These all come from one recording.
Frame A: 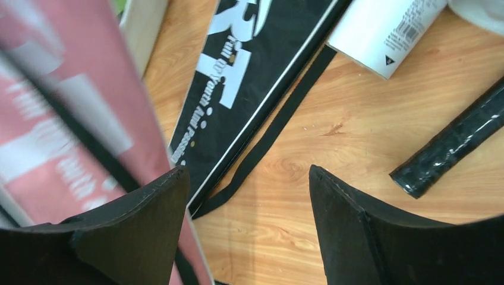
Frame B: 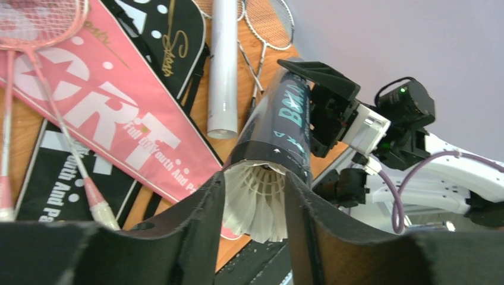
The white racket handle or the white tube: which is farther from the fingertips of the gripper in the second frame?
the white tube
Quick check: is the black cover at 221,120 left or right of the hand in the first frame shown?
left
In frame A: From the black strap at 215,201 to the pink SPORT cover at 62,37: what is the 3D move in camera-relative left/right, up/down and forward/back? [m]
left: 0.129 m, then up: 0.192 m, then back: 0.147 m
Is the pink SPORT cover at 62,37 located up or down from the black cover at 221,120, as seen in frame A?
up
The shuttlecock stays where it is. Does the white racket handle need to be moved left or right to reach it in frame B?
right
